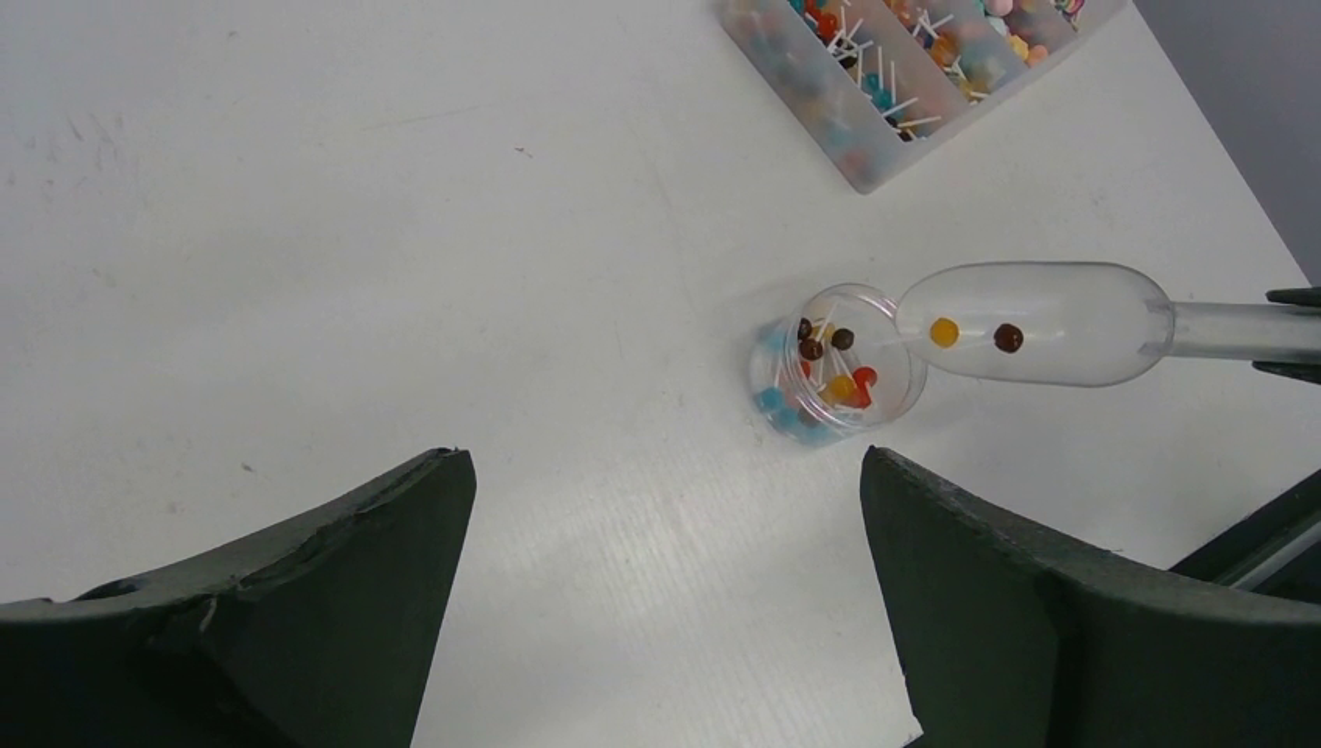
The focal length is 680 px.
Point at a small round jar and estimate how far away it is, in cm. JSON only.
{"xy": [837, 374], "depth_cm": 40.9}
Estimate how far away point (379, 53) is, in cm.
41.4
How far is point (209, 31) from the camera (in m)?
0.39
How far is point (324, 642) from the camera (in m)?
0.09
